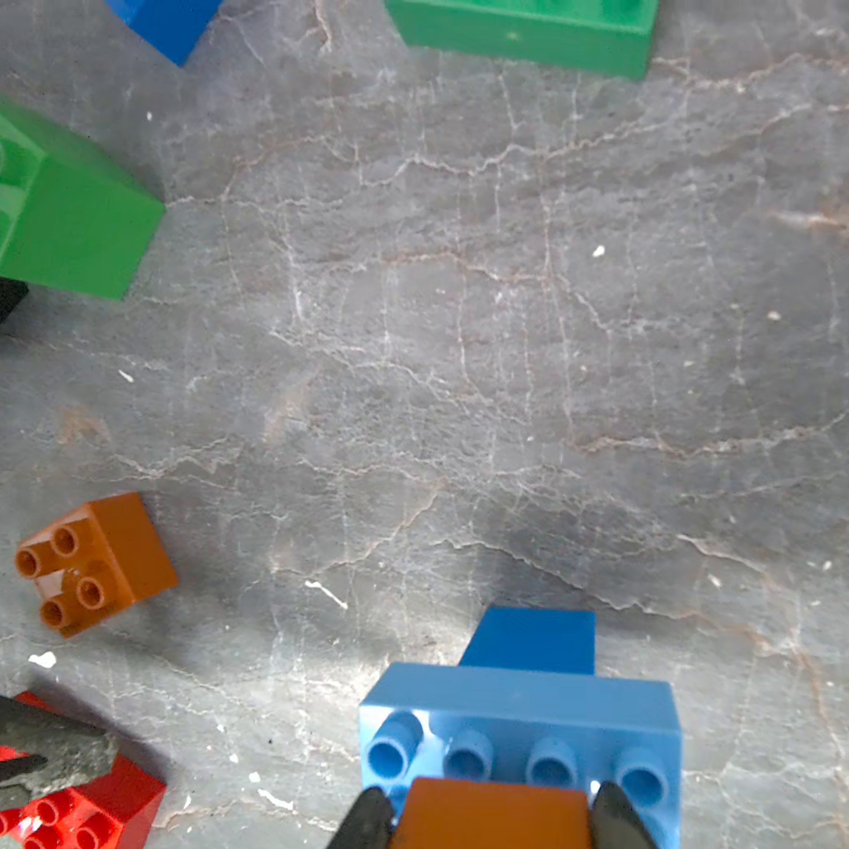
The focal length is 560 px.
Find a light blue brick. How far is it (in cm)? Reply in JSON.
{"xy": [598, 724], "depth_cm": 10.4}
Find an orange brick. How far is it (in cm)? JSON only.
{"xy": [97, 566], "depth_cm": 16.8}
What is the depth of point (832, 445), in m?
0.142
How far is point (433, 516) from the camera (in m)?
0.165
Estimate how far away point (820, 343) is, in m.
0.139
